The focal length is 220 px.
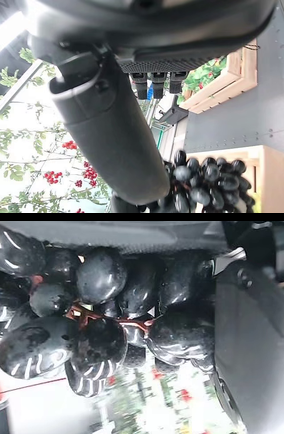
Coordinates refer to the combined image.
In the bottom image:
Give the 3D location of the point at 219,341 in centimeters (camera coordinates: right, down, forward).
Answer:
(2.8, 0.5, 7.8)

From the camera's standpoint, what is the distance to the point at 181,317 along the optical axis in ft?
0.279

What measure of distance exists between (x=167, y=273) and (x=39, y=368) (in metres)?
0.063

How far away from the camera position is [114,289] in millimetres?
92

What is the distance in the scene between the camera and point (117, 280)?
8.9cm

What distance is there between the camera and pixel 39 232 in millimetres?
63

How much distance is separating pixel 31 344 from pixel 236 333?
0.073 m

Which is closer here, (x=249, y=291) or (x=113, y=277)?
(x=249, y=291)

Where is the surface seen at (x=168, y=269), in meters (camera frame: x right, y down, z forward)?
(0.011, -0.024, 0.089)

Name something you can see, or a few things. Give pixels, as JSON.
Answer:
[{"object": "black grapes", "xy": [85, 331]}]

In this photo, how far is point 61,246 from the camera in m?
0.091

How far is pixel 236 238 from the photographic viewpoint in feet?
0.198

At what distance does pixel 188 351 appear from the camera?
8.5 centimetres

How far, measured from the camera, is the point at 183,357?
90mm

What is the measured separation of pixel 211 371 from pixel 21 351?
3.02 inches

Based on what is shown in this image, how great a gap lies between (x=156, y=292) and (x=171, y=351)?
27 mm

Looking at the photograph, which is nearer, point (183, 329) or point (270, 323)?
point (270, 323)
